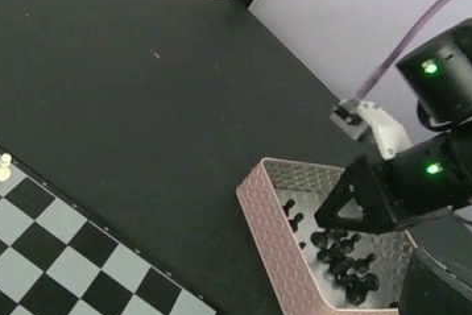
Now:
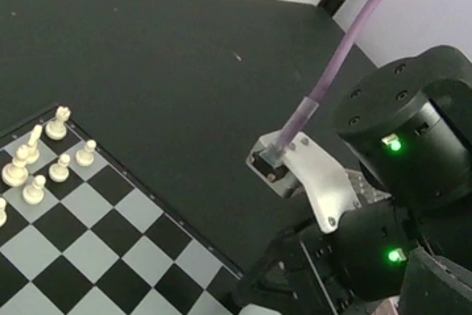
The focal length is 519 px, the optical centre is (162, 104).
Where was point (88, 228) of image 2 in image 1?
[9, 246]
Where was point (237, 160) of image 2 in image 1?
[164, 158]
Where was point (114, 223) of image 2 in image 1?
[35, 237]
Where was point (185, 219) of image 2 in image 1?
[110, 224]
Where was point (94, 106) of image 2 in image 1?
[7, 117]
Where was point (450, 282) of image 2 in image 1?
on the gripper
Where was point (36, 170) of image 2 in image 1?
out of view
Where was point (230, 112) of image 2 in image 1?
[150, 111]
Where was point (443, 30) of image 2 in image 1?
[350, 15]
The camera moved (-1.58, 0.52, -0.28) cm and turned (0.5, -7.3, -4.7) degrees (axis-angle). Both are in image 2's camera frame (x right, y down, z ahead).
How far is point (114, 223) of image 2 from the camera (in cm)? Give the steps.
In image 1: (35, 237)
Lens distortion: small
Without the rotation = (35, 237) rotated by (-0.5, 7.3, 4.7) degrees = (93, 231)
Shift in x = 93 - 114 = -21 px
Pixels from centre = 93 - 162 = -69 px
Depth = (focal length * move right - pixels from centre * move ahead) / shift = (519 * (-1.58) - (-69) * (-0.28)) / (-21) = (-820.02 - 19.32) / (-21) = -839.34 / (-21) = 40.0 cm
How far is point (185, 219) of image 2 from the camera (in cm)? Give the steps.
In image 1: (110, 224)
Lens distortion: small
Without the rotation = (110, 224) rotated by (-0.5, 7.3, 4.7) degrees = (166, 226)
Shift in x = 166 - 185 = -19 px
Pixels from centre = 166 - 162 = 4 px
Depth = (focal length * move right - pixels from centre * move ahead) / shift = (519 * (-1.58) - 4 * (-0.28)) / (-19) = (-820.02 - (-1.12)) / (-19) = -818.9 / (-19) = 43.1 cm
